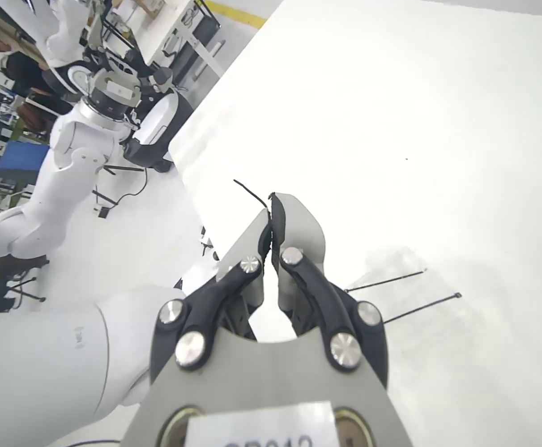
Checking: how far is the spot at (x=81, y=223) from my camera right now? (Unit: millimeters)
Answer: 2859
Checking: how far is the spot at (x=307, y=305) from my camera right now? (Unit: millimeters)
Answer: 79
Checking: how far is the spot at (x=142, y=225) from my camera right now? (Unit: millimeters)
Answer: 2022
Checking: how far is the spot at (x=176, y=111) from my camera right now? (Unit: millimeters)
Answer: 1587
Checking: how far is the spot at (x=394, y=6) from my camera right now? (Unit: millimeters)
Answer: 332
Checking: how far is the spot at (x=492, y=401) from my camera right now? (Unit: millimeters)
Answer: 202
